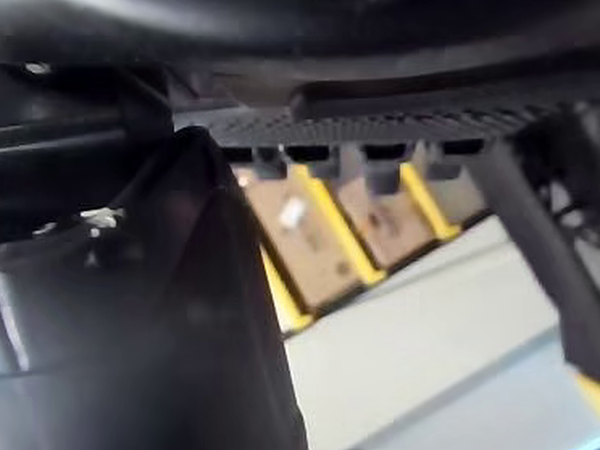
So how far away from us is the spot at <23, 204> in this picture? No need to be exact.
=> About 0.06 meters
Say which is more distant from the camera: the spot at <358, 118> or the spot at <60, 279>.
=> The spot at <358, 118>
Report the depth value at the spot at <470, 126>. No need to be exact.
=> About 0.08 meters
What's the distance to the spot at <486, 84> from the camera position? No need to be exact.
=> About 0.06 meters
Which of the spot at <416, 136> and the spot at <205, 310> is at the front, depth-wise?
=> The spot at <205, 310>
